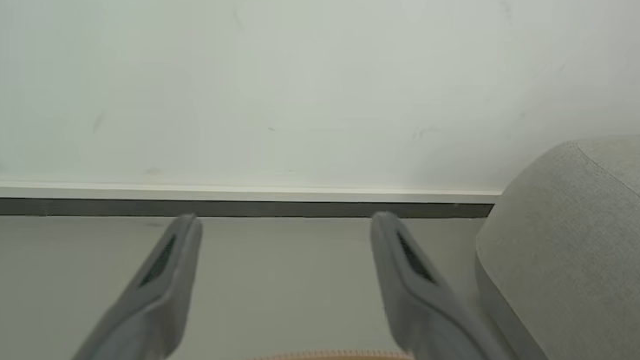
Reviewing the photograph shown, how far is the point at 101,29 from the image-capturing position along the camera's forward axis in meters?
0.574

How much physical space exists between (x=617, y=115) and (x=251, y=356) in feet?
2.815

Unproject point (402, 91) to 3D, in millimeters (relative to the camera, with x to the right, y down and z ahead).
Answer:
(141, -153, 753)

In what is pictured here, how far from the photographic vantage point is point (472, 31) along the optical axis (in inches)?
28.35

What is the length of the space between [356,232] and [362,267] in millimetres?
96

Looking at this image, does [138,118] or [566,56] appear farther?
[566,56]

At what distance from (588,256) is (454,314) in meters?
0.532

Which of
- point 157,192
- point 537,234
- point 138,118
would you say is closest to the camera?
point 537,234

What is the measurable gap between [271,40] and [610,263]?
52.5cm

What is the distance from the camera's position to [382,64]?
0.714 metres

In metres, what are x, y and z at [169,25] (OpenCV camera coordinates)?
(-0.216, -0.223, 0.594)

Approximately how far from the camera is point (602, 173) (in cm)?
54.5

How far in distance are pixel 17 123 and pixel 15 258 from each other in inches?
8.49

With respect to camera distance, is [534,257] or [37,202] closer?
[534,257]

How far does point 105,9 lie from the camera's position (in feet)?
1.838

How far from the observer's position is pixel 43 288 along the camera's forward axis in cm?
59.2

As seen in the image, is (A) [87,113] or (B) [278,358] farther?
(A) [87,113]

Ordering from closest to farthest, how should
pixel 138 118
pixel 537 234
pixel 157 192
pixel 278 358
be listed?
1. pixel 278 358
2. pixel 537 234
3. pixel 138 118
4. pixel 157 192

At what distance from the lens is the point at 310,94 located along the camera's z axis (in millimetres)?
714

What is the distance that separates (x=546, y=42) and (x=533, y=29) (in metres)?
0.041

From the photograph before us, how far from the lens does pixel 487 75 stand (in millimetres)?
778

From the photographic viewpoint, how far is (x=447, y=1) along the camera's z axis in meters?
0.680

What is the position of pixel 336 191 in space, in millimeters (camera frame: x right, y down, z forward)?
(30, 22, 840)
